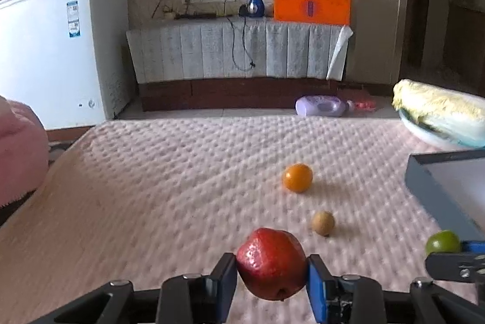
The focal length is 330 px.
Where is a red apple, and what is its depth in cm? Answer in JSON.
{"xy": [271, 259], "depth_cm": 14.5}
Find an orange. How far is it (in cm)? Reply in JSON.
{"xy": [298, 176], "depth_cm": 37.8}
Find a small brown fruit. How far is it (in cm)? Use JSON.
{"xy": [322, 221], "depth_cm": 32.0}
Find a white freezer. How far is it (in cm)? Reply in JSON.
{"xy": [55, 44], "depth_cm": 134.2}
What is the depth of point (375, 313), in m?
0.08
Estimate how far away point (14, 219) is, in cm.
31.0
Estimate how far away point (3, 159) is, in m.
0.30
